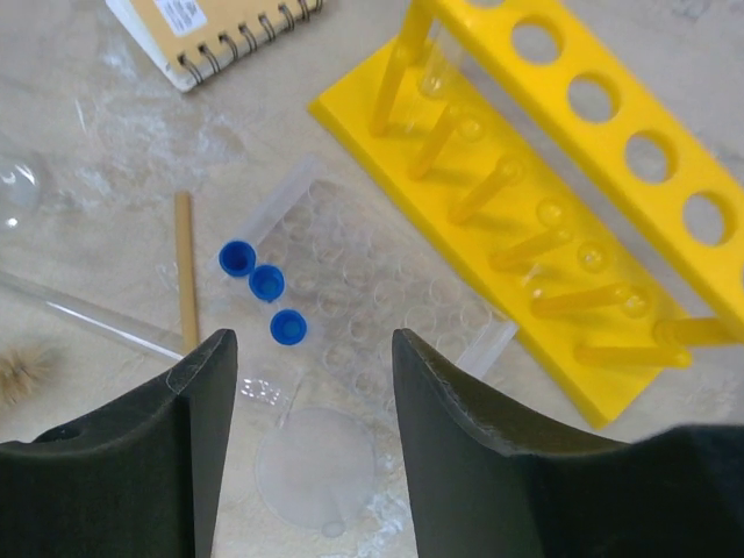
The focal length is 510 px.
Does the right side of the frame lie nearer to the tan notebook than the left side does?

no

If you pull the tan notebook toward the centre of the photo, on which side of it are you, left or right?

right

